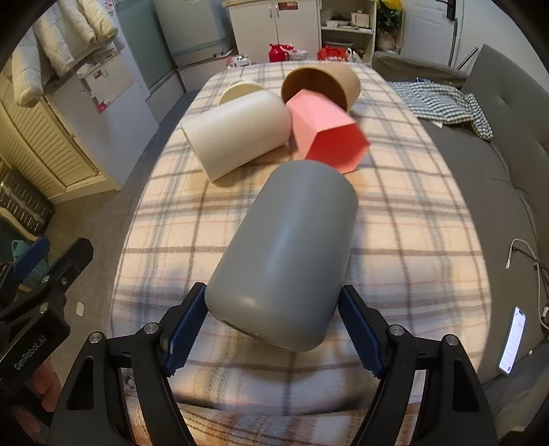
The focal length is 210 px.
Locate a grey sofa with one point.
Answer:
(498, 206)

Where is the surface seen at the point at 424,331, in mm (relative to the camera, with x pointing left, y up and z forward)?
(-121, -81, 124)

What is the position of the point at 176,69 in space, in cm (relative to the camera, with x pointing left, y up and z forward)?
(89.5, 146.8, 134.2)

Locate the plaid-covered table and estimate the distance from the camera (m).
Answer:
[412,223], 0.170 m

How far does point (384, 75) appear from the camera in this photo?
0.69m

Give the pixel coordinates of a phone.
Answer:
(513,340)

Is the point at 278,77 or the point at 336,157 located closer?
the point at 336,157

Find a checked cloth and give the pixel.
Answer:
[446,100]

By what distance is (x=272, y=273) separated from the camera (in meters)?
0.09

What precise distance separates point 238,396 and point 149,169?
4.192 ft

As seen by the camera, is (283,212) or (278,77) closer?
(283,212)

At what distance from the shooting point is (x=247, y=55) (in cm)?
132.6

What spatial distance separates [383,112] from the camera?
25.7cm

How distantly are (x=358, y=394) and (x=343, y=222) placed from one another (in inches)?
4.90

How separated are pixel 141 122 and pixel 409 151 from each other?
5.048ft

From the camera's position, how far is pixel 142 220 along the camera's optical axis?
211 millimetres

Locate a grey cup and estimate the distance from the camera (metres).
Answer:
[285, 257], 0.094 metres

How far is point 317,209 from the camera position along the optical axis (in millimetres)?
108

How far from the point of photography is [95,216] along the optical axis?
96.5 centimetres

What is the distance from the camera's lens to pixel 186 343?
0.244 ft

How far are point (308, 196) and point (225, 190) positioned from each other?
0.13m

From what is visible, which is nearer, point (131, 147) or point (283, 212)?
point (283, 212)
